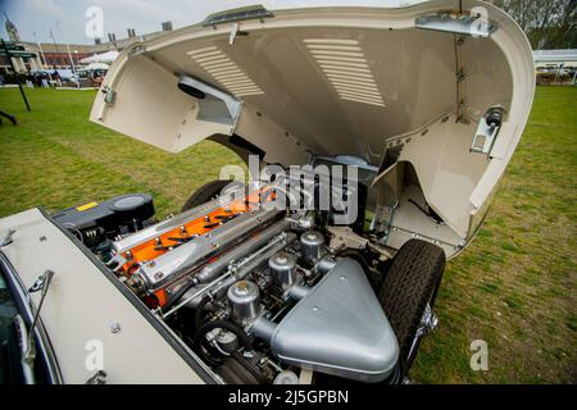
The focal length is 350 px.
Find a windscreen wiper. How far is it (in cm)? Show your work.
Pixel: (41, 288)
Edges: (32, 379), (46, 269)
Size in the image = √((46 - 32)² + (379 - 269)²) = 111 px
True size ≈ 32.6 cm
Distance from the camera = focal length × true size / size in the image = 350 × 32.6 / 111 = 102.8 cm
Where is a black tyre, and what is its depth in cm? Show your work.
Pixel: (410, 291)
Edges: (405, 369), (419, 240)
Size in the image = √((419 - 405)² + (369 - 240)²) = 130 px
True size ≈ 49.7 cm
Distance from the camera = focal length × true size / size in the image = 350 × 49.7 / 130 = 133.8 cm
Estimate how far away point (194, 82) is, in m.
1.59
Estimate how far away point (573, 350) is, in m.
1.60
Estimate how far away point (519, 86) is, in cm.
92.6
